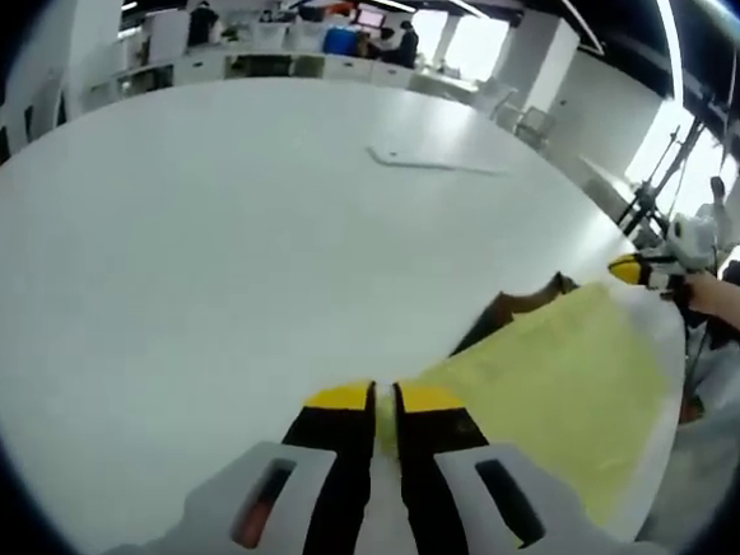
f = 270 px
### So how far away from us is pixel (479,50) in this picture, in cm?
The depth is 401 cm.

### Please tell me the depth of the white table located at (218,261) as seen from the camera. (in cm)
That's 18 cm.

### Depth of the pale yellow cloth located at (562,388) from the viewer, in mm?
About 161 mm.

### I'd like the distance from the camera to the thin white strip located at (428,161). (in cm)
38 cm or so.

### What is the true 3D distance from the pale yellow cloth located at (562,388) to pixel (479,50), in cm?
Just about 676 cm.

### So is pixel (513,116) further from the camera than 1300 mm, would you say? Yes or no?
Yes.

